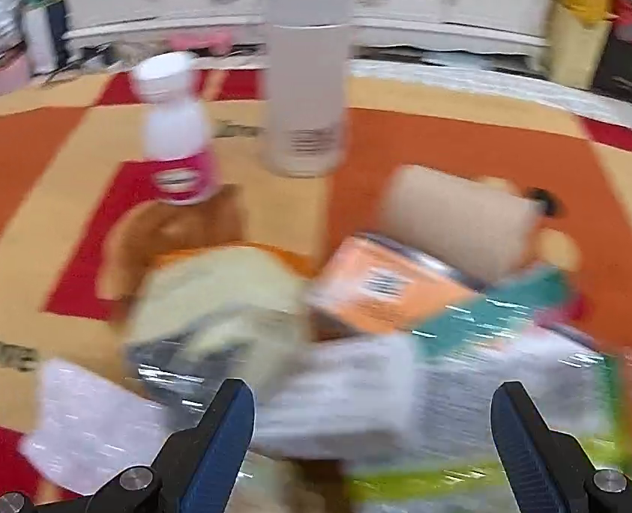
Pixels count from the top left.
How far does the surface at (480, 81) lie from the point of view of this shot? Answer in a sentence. The distance from the camera to the surface at (480, 81) is 49.4 cm.
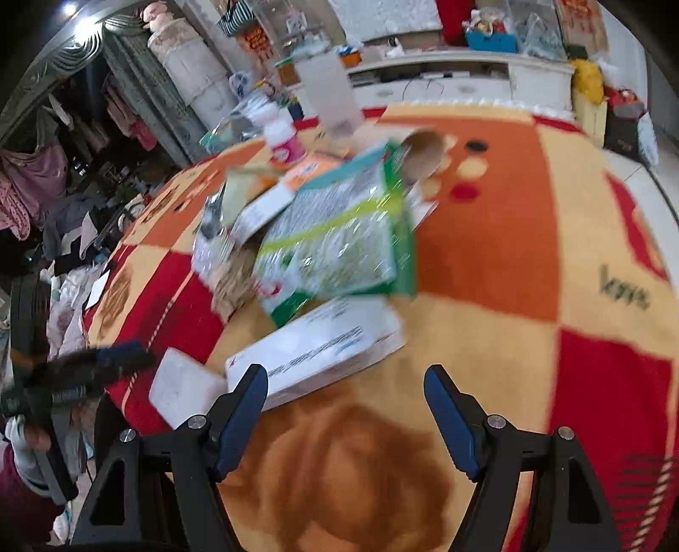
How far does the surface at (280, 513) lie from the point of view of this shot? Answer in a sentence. The distance from the camera to the surface at (280, 513) is 12.6 cm.
